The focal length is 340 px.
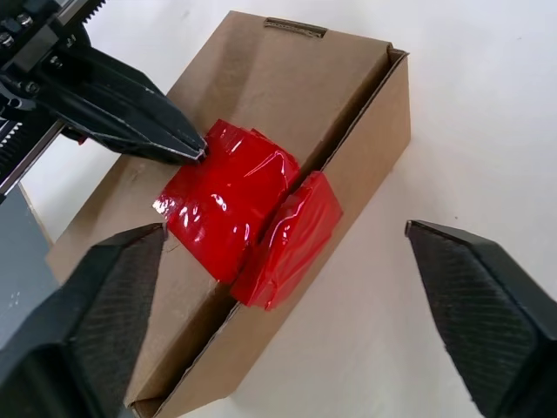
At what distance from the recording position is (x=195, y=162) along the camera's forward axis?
12.8cm

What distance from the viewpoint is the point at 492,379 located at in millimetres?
65

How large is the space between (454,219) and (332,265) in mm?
58

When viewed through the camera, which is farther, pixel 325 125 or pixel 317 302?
pixel 317 302

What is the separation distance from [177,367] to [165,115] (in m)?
0.090

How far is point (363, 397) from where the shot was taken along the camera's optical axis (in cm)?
14.0

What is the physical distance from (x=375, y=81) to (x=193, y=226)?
82 mm

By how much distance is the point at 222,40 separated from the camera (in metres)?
0.158

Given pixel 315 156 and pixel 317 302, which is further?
pixel 317 302

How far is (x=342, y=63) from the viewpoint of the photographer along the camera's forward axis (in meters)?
0.123

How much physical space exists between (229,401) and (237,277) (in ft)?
0.292

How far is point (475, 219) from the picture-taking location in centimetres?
14.4

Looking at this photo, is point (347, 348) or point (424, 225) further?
point (347, 348)

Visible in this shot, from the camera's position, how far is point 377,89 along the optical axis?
0.118 m

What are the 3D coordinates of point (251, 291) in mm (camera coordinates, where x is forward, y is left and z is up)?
(107, 7, -26)

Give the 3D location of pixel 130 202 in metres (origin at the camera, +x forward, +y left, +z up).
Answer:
(0.142, 0.060, 0.003)

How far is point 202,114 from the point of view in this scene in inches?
5.67
